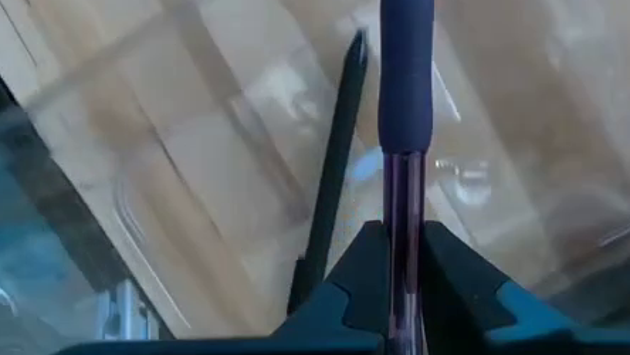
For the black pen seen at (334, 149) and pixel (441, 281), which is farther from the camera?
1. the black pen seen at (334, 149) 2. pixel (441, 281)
1
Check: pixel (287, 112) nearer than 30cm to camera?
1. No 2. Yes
2
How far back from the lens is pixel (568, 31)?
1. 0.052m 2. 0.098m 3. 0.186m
3
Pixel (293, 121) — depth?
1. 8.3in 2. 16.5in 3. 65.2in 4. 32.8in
1
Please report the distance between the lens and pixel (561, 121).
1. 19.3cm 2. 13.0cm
1
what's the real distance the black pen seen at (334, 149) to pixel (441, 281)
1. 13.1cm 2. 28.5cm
1
